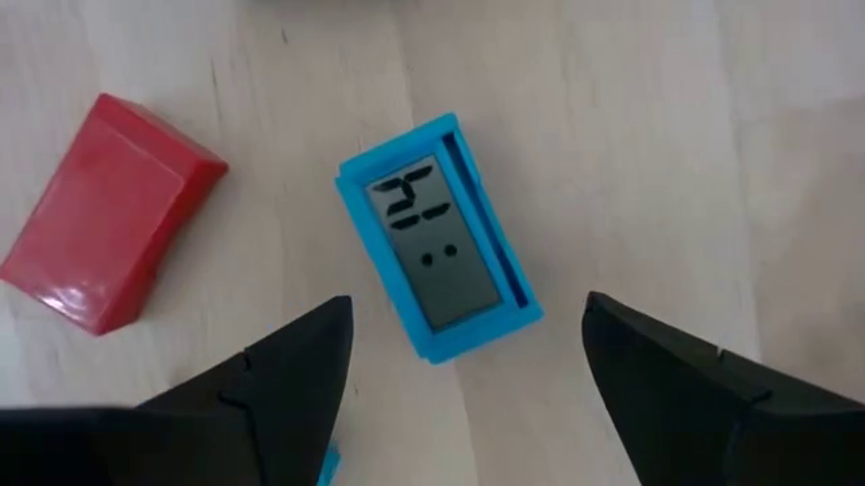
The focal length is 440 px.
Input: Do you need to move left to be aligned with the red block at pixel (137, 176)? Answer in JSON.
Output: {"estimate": true}
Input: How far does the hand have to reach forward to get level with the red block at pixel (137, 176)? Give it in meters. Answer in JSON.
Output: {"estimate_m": 0.023}
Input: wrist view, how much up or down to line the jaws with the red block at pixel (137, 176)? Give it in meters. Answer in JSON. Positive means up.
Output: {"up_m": 0.030}
